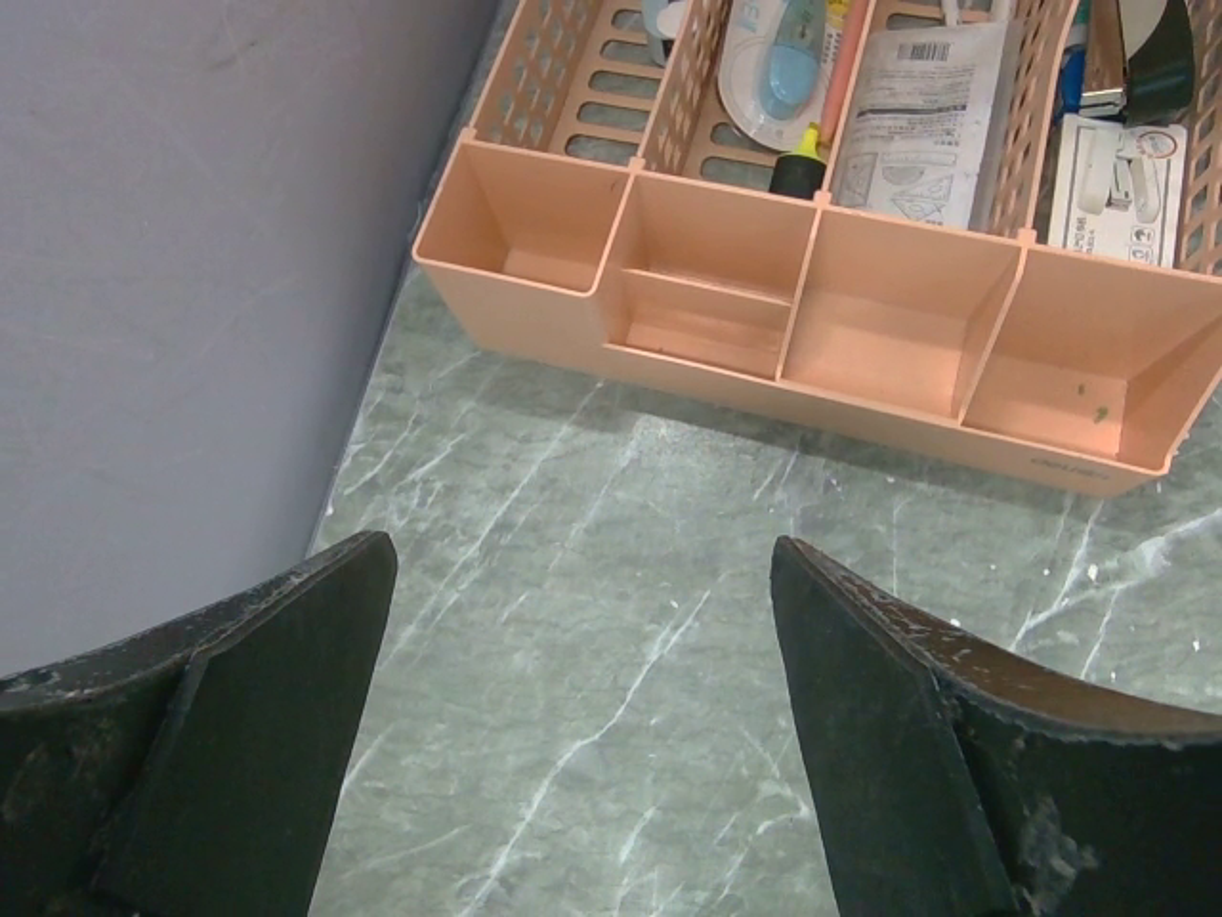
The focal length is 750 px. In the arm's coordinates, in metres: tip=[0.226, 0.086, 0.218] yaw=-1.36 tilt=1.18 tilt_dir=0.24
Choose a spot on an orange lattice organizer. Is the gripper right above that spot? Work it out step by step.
Orange lattice organizer: at (888, 339)
Spot straight below the gripper: (661, 642)
Error right in the image ≈ 0.109 m
Error up in the image ≈ 0.134 m
Image right, in the arm's axes = (cos(yaw), sin(yaw)) = (cos(-1.36), sin(-1.36)) = (0.209, -0.978)
Image up, in the arm's axes = (-sin(yaw), cos(yaw)) = (0.978, 0.209)
Move = error right × image right + error up × image up = 0.109 × (0.209, -0.978) + 0.134 × (0.978, 0.209) = (0.154, -0.079) m
New position = tip + move = (0.226, 0.086) + (0.154, -0.079) = (0.380, 0.007) m
Length of the move = √(0.154² + (-0.079)²) = 0.173 m
Lined up (within 0.02 m)? 0.173 ≥ 0.02, so no
